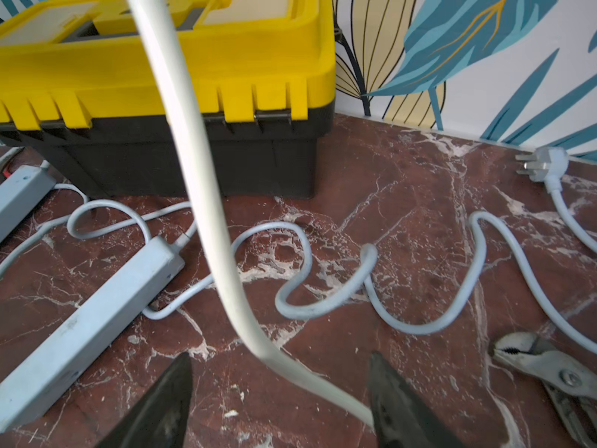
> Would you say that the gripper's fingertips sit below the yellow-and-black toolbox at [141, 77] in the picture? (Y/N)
Y.
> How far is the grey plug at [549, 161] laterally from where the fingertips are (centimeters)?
29.6 cm right or so.
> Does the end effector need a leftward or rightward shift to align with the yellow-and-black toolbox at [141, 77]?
I'd say left.
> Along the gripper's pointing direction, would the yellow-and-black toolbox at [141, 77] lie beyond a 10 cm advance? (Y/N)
Y
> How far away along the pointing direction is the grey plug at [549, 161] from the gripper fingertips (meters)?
Approximately 0.212 m.
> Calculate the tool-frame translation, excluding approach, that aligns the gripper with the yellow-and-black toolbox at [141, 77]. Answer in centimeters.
It's 11.2 cm left and 9.3 cm up.
